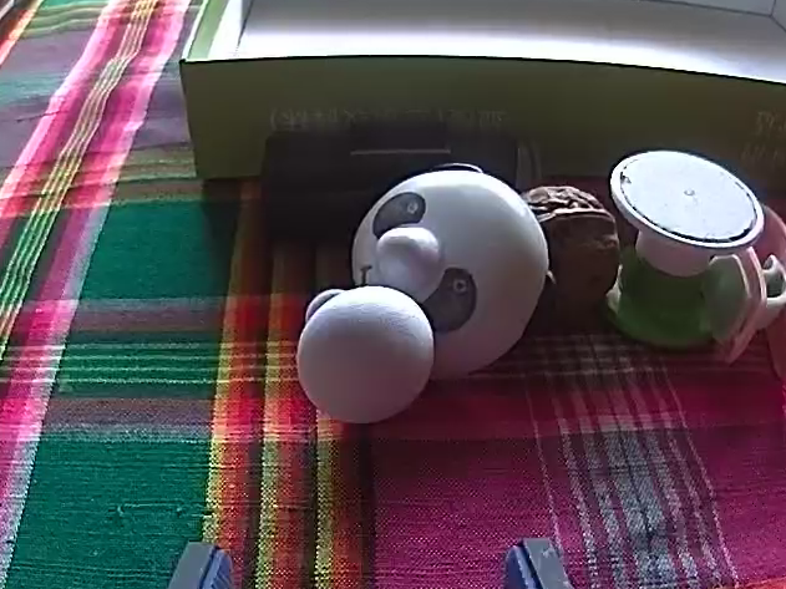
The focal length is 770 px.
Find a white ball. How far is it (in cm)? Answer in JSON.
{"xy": [365, 345], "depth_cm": 13.5}
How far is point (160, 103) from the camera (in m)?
0.233
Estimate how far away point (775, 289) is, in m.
0.155
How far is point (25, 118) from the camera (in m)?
0.234
